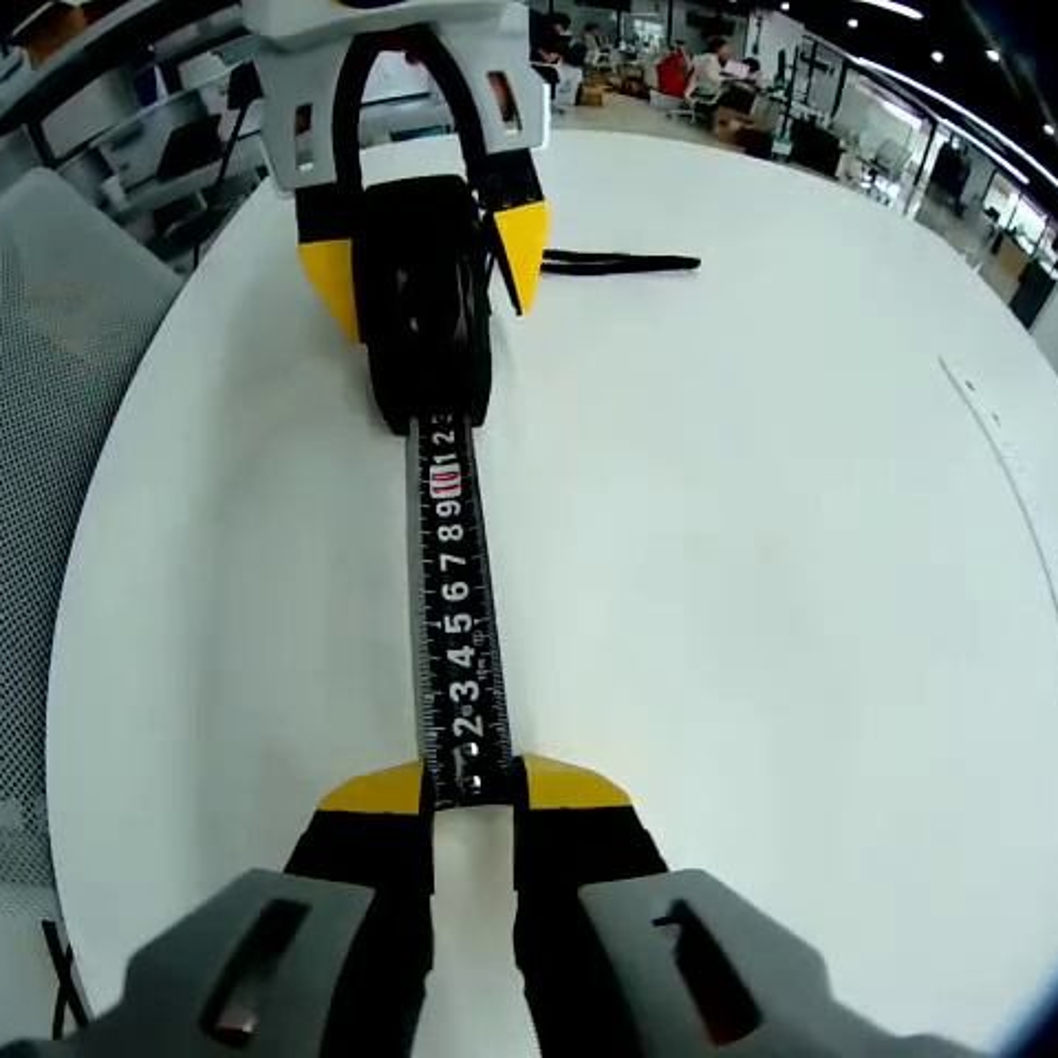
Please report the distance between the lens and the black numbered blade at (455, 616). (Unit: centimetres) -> 13.3
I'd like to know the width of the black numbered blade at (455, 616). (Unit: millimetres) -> 23
